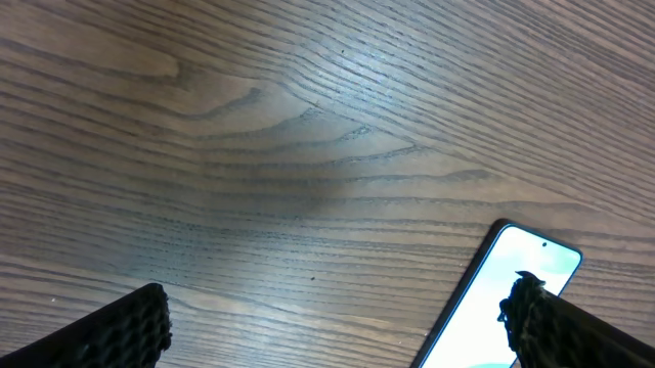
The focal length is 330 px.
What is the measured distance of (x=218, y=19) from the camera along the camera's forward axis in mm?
160

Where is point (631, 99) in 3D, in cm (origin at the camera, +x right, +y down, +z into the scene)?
(19.5, -5.5, 21.2)

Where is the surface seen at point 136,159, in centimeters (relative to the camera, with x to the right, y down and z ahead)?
(-10.0, -1.3, 17.2)

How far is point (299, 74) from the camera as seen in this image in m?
0.173

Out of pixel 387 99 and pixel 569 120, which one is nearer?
pixel 387 99

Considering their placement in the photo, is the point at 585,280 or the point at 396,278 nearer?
the point at 396,278

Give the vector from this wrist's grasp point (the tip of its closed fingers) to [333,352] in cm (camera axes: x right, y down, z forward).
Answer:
(0.3, 8.2, 13.4)

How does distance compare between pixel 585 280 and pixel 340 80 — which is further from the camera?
pixel 585 280

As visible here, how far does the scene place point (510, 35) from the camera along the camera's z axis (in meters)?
0.186

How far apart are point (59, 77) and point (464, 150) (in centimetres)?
21.7

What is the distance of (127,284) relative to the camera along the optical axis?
7.47 inches

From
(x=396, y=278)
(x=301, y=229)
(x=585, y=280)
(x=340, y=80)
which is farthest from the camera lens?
(x=585, y=280)

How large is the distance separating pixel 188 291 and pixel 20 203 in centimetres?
9.6

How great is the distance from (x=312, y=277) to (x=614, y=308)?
25.1 cm

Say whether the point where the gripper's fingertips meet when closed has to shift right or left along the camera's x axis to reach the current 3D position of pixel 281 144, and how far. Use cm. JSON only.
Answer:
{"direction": "left", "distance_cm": 2.5}

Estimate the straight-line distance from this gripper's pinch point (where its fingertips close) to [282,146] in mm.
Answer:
106

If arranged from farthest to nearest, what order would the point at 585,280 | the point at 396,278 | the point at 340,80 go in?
the point at 585,280
the point at 396,278
the point at 340,80

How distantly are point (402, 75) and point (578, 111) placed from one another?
121 millimetres

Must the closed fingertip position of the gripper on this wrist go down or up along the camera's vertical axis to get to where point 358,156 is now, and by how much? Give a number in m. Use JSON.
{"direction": "up", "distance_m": 0.050}

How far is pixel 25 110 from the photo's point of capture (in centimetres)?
15.7

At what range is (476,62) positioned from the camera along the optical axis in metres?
0.188

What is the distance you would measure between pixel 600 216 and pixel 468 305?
11.5 centimetres

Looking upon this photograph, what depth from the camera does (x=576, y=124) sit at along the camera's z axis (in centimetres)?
21.0

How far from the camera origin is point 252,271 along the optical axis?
201mm

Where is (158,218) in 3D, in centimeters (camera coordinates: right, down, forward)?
(-9.5, 1.8, 18.2)

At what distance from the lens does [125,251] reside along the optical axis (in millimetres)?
185

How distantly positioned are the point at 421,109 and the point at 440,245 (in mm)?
91
